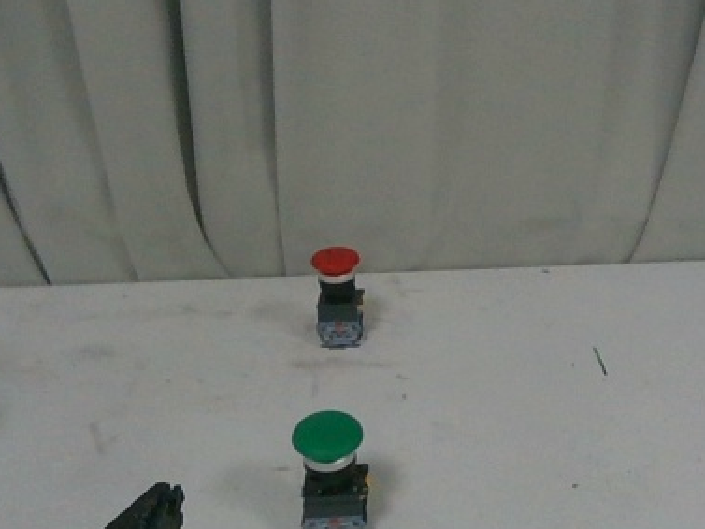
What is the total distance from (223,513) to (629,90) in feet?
1.510

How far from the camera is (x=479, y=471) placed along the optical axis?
1.543ft

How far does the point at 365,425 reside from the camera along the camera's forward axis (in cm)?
51.9

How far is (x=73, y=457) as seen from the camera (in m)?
0.509

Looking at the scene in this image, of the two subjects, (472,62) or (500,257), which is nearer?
(472,62)

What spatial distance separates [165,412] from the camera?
0.548 m

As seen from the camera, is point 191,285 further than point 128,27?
Yes

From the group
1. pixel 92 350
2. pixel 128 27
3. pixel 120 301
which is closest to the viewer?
pixel 128 27

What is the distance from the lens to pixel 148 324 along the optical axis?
0.662 m

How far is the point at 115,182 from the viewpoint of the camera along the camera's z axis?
0.656 meters

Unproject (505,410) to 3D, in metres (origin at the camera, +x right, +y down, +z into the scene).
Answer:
(0.110, 0.105, 0.524)

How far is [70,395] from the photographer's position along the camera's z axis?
22.62 inches

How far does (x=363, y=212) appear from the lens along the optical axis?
676mm

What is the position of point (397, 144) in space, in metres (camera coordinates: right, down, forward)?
(0.039, -0.100, 0.638)

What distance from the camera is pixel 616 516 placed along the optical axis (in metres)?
0.428

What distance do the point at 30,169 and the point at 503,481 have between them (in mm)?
472

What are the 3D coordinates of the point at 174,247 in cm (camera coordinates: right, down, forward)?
(-16.3, -1.5, 70.2)

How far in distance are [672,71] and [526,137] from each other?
0.423 feet

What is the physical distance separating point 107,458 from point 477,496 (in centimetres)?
25.1

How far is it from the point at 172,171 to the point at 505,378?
1.078 feet

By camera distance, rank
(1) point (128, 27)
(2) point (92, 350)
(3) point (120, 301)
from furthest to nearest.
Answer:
(3) point (120, 301)
(2) point (92, 350)
(1) point (128, 27)

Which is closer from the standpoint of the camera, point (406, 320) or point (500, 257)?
point (406, 320)

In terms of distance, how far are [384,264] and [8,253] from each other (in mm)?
352
